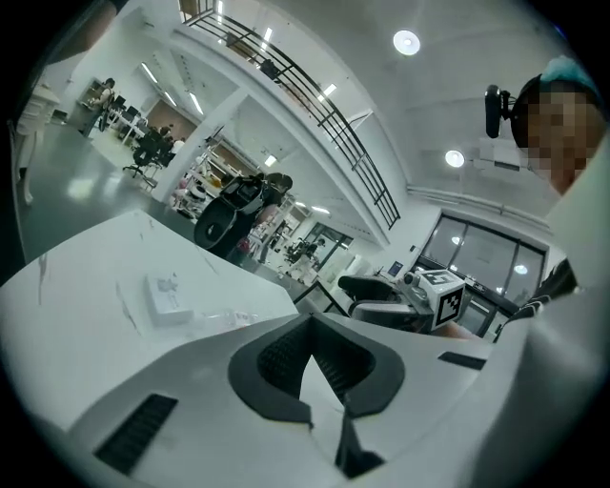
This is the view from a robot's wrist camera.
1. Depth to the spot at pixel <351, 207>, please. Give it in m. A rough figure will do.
3.52 m
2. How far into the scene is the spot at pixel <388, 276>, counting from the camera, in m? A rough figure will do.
3.76 m
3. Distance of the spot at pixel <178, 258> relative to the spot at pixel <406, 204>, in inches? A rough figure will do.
228 in
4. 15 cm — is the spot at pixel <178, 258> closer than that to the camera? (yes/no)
no
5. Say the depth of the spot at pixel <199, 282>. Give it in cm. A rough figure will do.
32 cm
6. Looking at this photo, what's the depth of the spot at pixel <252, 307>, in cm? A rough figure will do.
40 cm
